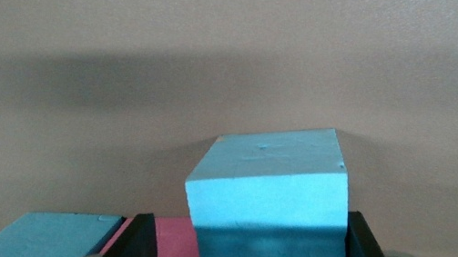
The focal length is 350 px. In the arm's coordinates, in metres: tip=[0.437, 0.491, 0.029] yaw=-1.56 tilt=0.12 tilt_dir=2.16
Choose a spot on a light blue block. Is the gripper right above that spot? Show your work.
Light blue block: at (268, 193)
Spot straight below the gripper: (250, 221)
Error right in the picture ≈ 0.011 m
Error up in the picture ≈ 0.027 m
Picture right, in the arm's axes = (cos(yaw), sin(yaw)) = (cos(-1.56), sin(-1.56)) = (0.011, -1.000)
Picture up, in the arm's axes = (-sin(yaw), cos(yaw)) = (1.000, 0.011)
Move = error right × picture right + error up × picture up = 0.011 × (0.011, -1.000) + 0.027 × (1.000, 0.011) = (0.027, -0.011) m
Target = tip + move = (0.437, 0.491) + (0.027, -0.011) = (0.464, 0.480) m
Distance to move = √(0.027² + (-0.011)²) = 0.029 m
Lined up (within 0.02 m)? 0.029 ≥ 0.02, so no
